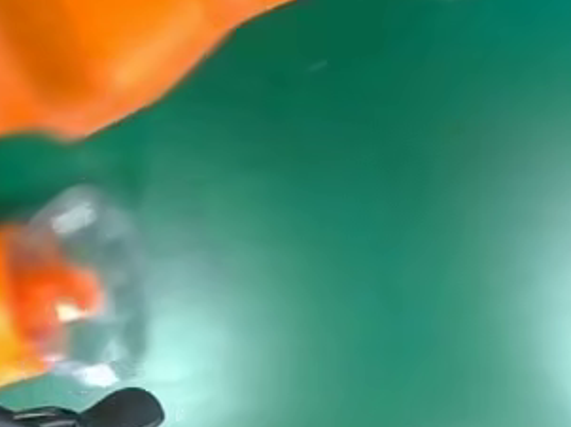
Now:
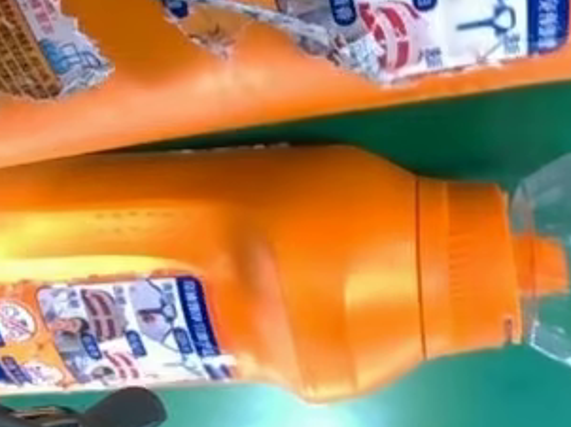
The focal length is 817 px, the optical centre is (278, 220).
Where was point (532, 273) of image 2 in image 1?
[55, 304]
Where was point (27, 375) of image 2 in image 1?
out of view
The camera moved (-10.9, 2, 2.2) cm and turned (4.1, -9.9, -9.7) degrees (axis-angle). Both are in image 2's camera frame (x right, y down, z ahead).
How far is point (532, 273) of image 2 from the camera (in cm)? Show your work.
In image 1: (55, 304)
Lens distortion: small
Without the rotation = (55, 304) rotated by (-4.1, 9.9, 9.7) degrees = (184, 333)
Disparity in x = 184 − 532 = -348 px
Pixels from centre = 184 − 278 = -94 px
Depth = (focal length × move right − pixels from centre × move ahead) ÷ disparity = (817 × (-10.9) − (-94) × 2.2) ÷ (-348) = (-8905.3 − (-206.8)) ÷ (-348) = -8698.5 ÷ (-348) = 25.0 cm
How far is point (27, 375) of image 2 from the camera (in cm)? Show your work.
In image 1: out of view, so can't triangulate
Depth ≈ 28.4 cm
